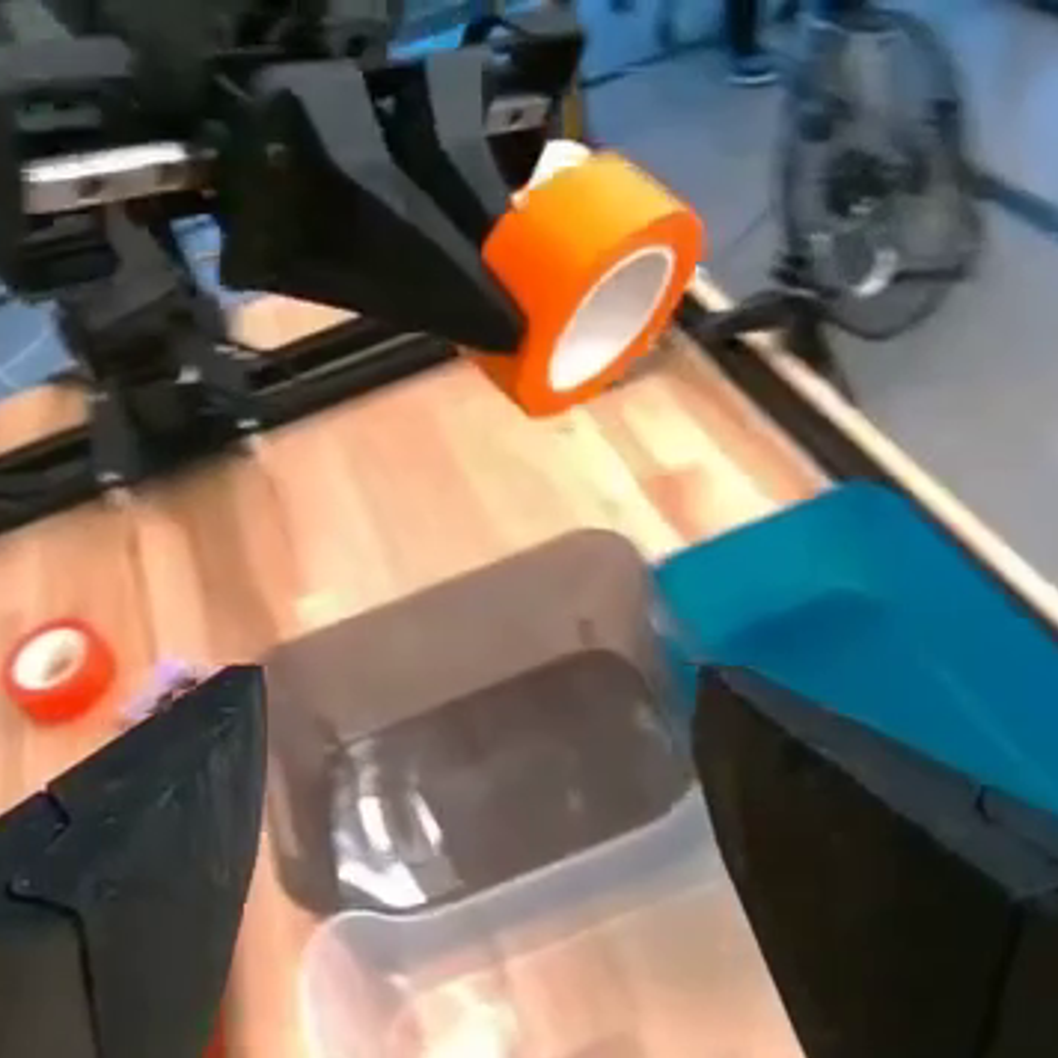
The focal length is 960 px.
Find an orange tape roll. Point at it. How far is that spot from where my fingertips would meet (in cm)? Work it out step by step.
Where the fingertips would meet: pixel (497, 697), depth ≈ 10.9 cm
Orange tape roll: pixel (595, 242), depth ≈ 20.5 cm
Ahead = object depth - fingertip depth = 20.5 - 10.9 = 9.6 cm
Right of the fingertips ≈ 3.0 cm
Down from the fingertips ≈ -8.1 cm
Distance = √(ahead² + right² + down²) = √(9.6² + 3.0² + (-8.1)²) = 12.9 cm
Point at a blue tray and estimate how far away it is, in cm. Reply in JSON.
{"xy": [833, 598], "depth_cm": 49.1}
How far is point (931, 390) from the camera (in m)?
1.781
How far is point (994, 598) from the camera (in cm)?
40.8
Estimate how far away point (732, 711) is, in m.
0.095
